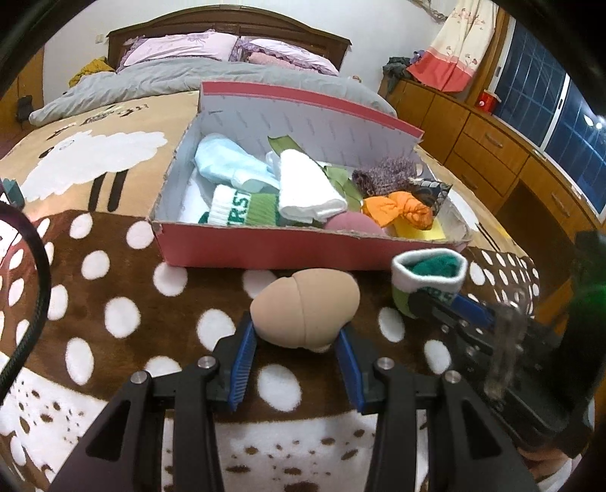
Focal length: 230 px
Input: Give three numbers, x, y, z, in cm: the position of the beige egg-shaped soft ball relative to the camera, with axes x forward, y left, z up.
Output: [10.0, -0.5, -2.2]
